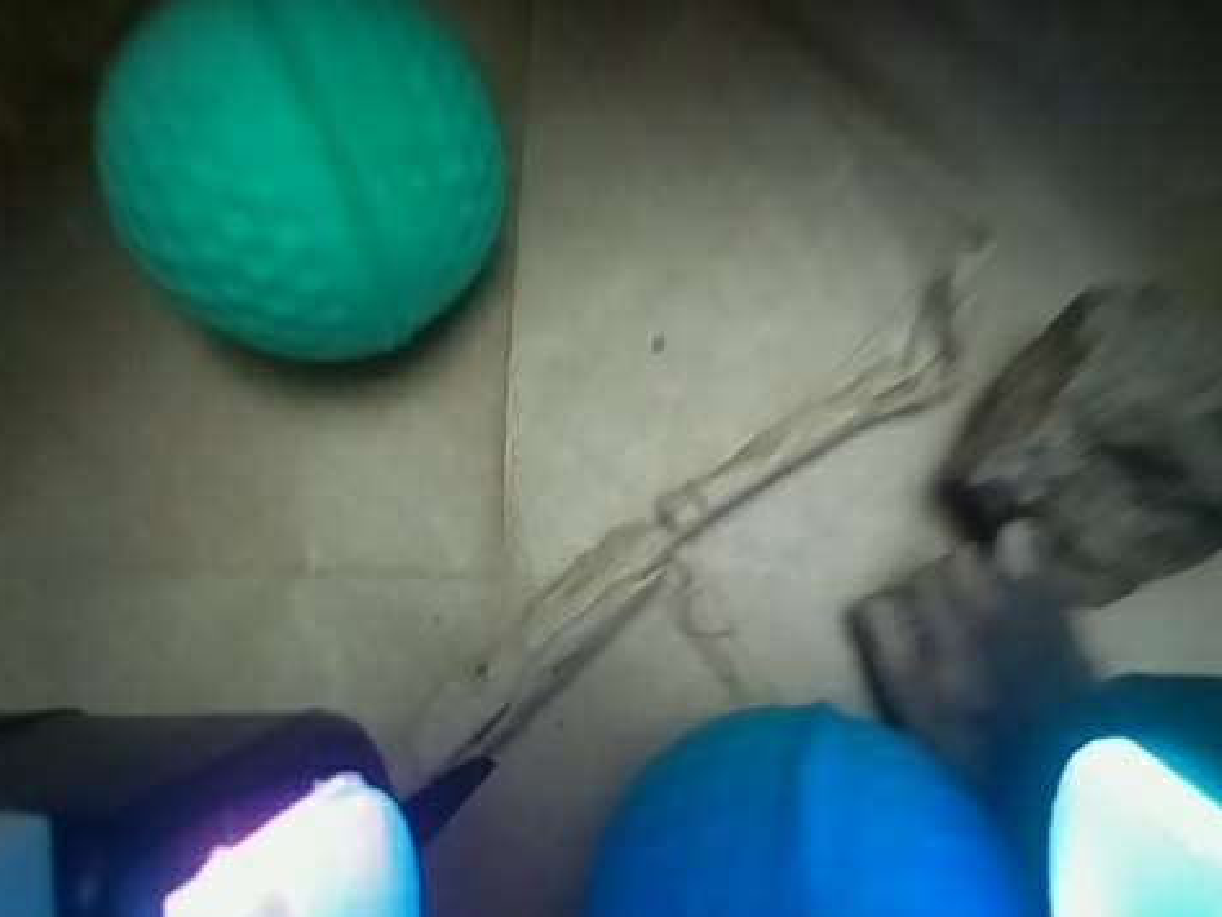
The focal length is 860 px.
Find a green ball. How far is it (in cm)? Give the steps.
Location: (300, 161)
Opposite edges: (151, 14), (455, 298)
Size in the image = √((455 - 151)² + (298 - 14)²) = 416 px
Actual size ≈ 3.8 cm
Distance = focal length · actual size / size in the image = 860 · 3.8 / 416 = 7.9 cm
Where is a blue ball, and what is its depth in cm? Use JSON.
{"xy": [804, 902], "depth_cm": 6.4}
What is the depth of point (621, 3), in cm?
11.4
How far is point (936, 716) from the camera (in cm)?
9.1
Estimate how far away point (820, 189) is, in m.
0.110
